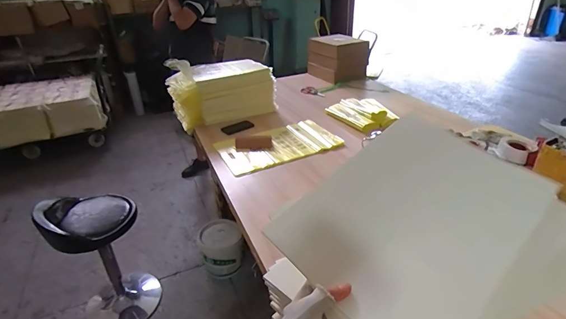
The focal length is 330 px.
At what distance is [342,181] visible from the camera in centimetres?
53.1

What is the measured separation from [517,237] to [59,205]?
170.8 centimetres

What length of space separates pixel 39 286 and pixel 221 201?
1.130 metres

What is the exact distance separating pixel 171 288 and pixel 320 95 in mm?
1424

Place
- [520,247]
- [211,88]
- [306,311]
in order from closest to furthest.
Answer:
[306,311]
[520,247]
[211,88]

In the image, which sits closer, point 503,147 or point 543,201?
point 543,201

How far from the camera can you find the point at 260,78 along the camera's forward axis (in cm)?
169.9

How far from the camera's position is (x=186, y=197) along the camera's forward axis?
93.95 inches

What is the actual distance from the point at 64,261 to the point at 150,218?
1.741 feet

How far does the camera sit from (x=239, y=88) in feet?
5.394

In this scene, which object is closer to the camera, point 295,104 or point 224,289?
point 224,289

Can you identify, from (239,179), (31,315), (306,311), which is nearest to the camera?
(306,311)

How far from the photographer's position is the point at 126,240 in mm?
2156

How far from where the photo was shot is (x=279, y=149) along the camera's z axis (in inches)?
56.35

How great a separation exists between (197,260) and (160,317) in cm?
35.9

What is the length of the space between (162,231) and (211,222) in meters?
0.420

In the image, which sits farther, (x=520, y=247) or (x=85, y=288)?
(x=85, y=288)

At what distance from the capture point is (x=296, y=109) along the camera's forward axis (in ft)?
6.619

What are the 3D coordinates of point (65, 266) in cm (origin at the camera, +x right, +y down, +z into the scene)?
(-125.3, 61.7, 190.0)

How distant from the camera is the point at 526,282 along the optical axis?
422 millimetres

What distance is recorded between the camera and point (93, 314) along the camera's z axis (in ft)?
5.727

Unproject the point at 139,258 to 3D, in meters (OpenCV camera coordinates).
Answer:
(-0.886, 0.607, 2.037)

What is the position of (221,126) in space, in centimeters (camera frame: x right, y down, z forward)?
(-30.9, -16.5, 167.0)
